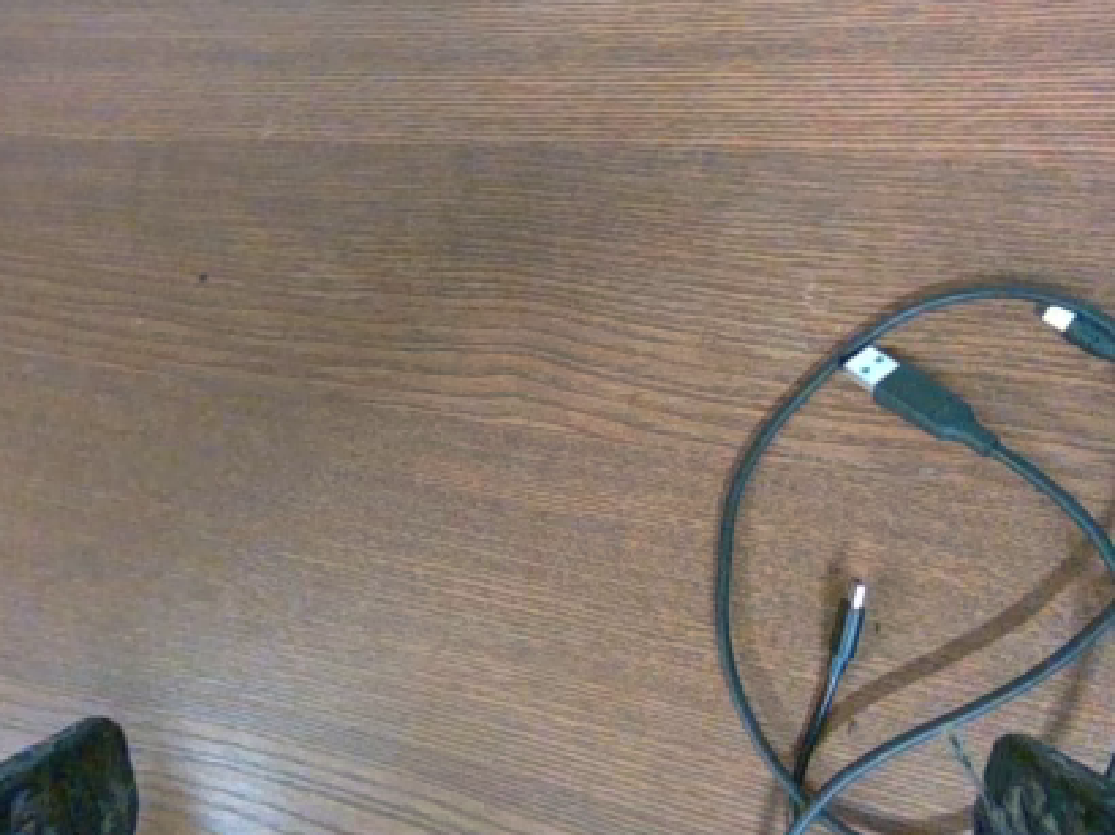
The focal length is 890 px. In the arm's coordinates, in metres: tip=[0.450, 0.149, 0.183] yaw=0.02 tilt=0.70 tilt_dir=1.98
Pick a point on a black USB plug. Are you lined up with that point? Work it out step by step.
Black USB plug: pixel (912, 395)
Going straight down, the gripper lands at: (752, 689)
Gap right in the image ≈ 0.052 m
Gap up in the image ≈ 0.088 m
Image right, in the arm's axes = (cos(yaw), sin(yaw)) = (cos(0.02), sin(0.02)) = (1.000, 0.020)
Image up, in the arm's axes = (-sin(yaw), cos(yaw)) = (-0.020, 1.000)
Move = gap right × image right + gap up × image up = 0.052 × (1.000, 0.020) + 0.088 × (-0.020, 1.000) = (0.050, 0.089) m
Target = tip + move = (0.450, 0.149) + (0.050, 0.089) = (0.500, 0.238) m
Length of the move = √(0.050² + 0.089²) = 0.102 m
Lined up (within 0.02 m)? 0.102 ≥ 0.02, so no
